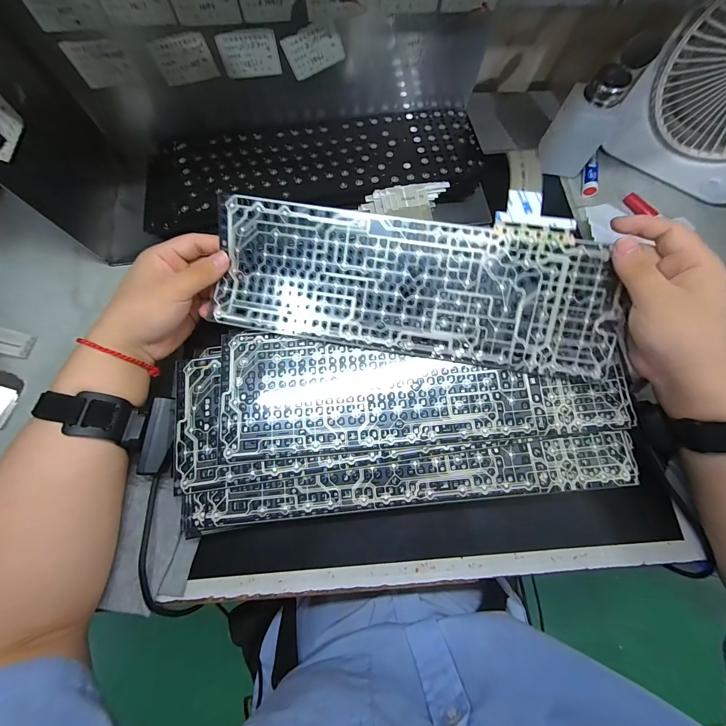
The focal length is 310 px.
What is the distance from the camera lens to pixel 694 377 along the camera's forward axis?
23.8 cm

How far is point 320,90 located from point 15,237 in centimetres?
42.9

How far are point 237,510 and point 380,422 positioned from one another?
14.1 cm

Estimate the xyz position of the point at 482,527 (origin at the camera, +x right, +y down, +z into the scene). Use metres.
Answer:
(0.111, 0.154, 0.286)

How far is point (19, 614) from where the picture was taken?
205 millimetres

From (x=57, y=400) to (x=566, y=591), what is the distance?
1514 millimetres

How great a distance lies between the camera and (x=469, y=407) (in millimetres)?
280

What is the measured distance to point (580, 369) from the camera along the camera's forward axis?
0.912ft

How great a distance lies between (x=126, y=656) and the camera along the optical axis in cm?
46.0

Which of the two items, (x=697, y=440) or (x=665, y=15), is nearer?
(x=697, y=440)

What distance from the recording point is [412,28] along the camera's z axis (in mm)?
386

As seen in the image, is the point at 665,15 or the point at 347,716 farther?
the point at 665,15

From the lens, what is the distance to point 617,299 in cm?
26.5

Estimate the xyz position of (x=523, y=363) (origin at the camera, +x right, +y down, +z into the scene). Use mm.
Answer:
(147, 0, 281)

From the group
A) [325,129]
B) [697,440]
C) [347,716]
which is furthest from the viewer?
[325,129]

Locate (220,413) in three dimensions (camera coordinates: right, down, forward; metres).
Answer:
(-0.129, 0.046, 0.278)

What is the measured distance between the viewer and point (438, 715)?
0.680 ft

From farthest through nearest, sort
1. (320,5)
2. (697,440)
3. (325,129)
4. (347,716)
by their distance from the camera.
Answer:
(325,129)
(320,5)
(697,440)
(347,716)

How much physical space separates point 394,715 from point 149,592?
0.704 feet

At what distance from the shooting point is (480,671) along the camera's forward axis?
236mm

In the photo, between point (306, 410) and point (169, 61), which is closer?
point (306, 410)

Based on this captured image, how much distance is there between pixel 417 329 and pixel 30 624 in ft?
1.17

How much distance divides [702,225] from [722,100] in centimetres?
14.2
